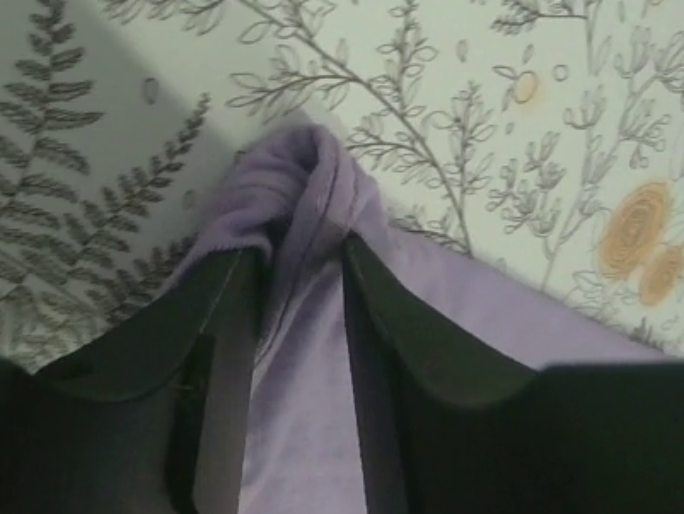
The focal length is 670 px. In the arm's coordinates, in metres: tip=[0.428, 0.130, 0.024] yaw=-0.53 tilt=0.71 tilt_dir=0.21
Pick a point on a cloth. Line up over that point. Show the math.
Cloth: pixel (294, 195)
Spot straight below the gripper: (278, 229)
Gap right in the picture: about -0.001 m
Gap up in the picture: about 0.012 m
Picture right, in the arm's axes = (cos(yaw), sin(yaw)) = (cos(-0.53), sin(-0.53)) = (0.863, -0.506)
Picture up, in the arm's axes = (-sin(yaw), cos(yaw)) = (0.506, 0.863)
Move = gap right * picture right + gap up * picture up = -0.001 * (0.863, -0.506) + 0.012 * (0.506, 0.863) = (0.005, 0.011) m
Goal = tip + move = (0.428, 0.130) + (0.005, 0.011) = (0.433, 0.141) m
Length of the move = sqrt(0.005^2 + 0.011^2) = 0.012 m
Lined up to begin with (within 0.02 m)? 0.012 < 0.02, so yes
